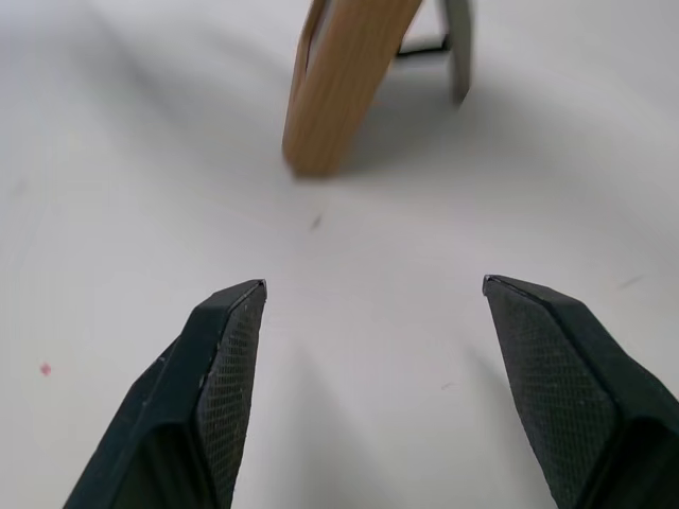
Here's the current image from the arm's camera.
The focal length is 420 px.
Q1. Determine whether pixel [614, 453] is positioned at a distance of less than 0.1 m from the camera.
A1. Yes.

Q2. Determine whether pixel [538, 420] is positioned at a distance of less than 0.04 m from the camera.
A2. No.

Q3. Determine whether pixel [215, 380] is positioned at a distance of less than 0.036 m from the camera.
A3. No.

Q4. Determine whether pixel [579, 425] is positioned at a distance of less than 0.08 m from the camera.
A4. Yes.

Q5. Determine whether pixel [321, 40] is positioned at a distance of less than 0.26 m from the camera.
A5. Yes.

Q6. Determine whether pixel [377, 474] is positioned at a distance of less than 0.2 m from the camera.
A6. Yes.

